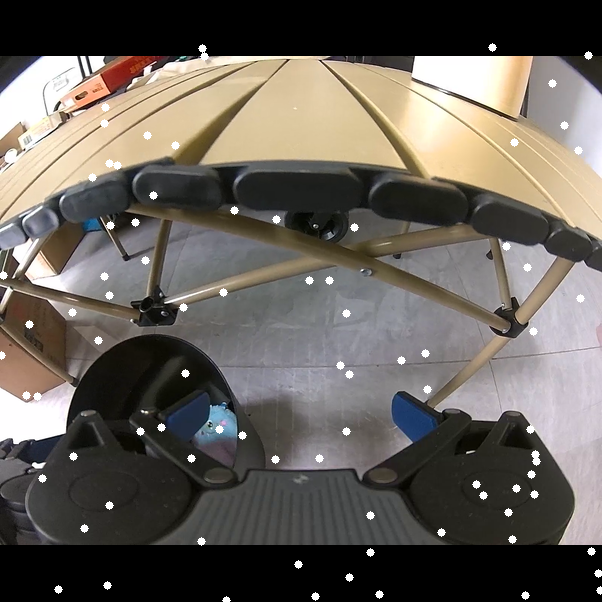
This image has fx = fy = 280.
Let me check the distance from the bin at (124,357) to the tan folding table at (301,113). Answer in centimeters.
32.8 centimeters
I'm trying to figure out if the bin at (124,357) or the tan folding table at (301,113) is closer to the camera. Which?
The tan folding table
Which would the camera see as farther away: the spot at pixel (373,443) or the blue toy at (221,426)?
The spot at pixel (373,443)
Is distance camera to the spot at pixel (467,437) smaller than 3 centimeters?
No
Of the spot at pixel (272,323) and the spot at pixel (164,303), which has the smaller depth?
The spot at pixel (164,303)
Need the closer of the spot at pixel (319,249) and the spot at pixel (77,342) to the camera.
The spot at pixel (319,249)
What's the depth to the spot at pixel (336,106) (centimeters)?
9.1 centimeters
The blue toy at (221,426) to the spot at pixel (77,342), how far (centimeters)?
54.8 centimeters
